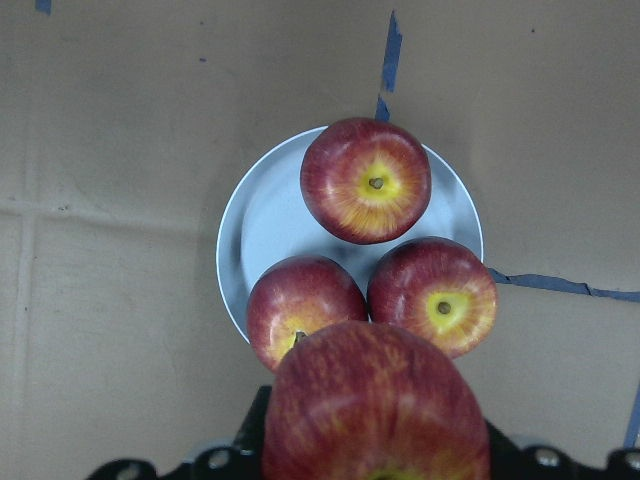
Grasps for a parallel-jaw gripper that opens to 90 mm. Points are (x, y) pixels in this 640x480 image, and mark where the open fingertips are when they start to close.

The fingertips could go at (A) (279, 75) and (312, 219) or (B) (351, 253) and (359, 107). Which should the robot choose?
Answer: B

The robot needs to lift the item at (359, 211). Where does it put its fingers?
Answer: [[346, 252], [377, 109]]

